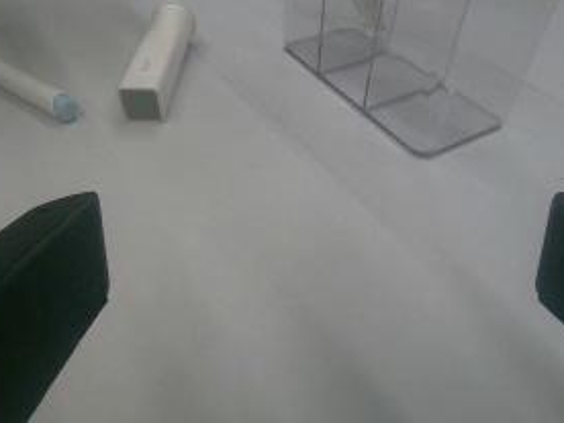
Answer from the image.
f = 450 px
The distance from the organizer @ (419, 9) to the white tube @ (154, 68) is 124 millimeters.
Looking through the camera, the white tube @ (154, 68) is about 216 millimeters away.
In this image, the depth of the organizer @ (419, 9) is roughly 169 millimeters.
